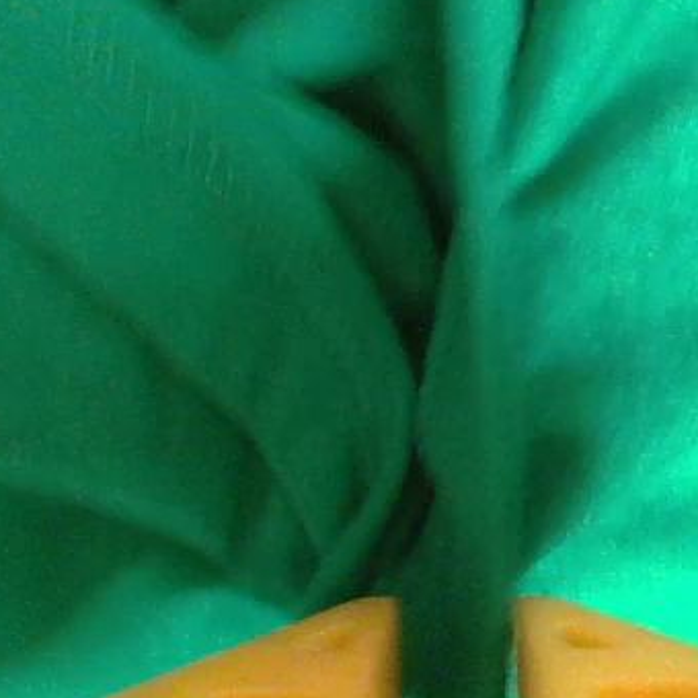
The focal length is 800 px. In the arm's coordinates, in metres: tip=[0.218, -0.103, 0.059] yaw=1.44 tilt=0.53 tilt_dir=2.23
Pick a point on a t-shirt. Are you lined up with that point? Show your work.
T-shirt: at (456, 668)
Where the gripper would land: (457, 632)
Offset right in the picture ≈ 0.000 m
Offset up in the picture ≈ -0.004 m
Picture right, in the arm's axes = (cos(yaw), sin(yaw)) = (cos(1.44), sin(1.44)) = (0.130, 0.991)
Picture up, in the arm's axes = (-sin(yaw), cos(yaw)) = (-0.991, 0.130)
Move = offset right × picture right + offset up × picture up = 0.000 × (0.130, 0.991) + (-0.004) × (-0.991, 0.130) = (0.004, -0.001) m
Target = tip + move = (0.218, -0.103) + (0.004, -0.001) = (0.222, -0.104) m
Length of the move = √(0.004² + (-0.001)²) = 0.004 m
Lined up (within 0.02 m)? 0.004 < 0.02, so yes
